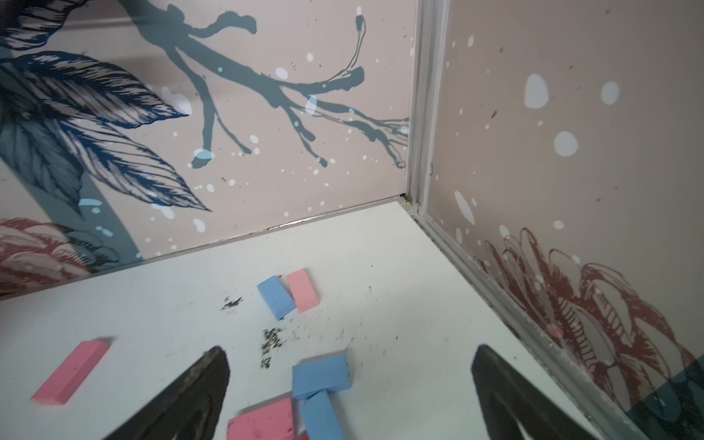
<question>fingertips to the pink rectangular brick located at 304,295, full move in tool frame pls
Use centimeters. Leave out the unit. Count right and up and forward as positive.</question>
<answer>[-6.5, -15.5, 19.8]</answer>
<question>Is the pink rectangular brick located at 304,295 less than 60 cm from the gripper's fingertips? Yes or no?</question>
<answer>Yes.</answer>
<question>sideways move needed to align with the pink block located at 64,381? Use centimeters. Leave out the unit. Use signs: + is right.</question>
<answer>-31.9</answer>
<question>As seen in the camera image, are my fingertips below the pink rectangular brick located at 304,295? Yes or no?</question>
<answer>Yes.</answer>
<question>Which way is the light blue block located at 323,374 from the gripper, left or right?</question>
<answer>left</answer>
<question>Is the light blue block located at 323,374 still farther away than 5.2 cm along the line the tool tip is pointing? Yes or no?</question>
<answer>Yes.</answer>
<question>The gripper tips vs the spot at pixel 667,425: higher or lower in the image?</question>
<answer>Higher.</answer>
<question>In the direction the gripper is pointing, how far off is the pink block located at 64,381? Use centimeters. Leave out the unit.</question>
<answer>10.4</answer>
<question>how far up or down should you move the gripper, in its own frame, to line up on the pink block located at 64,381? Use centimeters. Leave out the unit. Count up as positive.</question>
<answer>-18.6</answer>
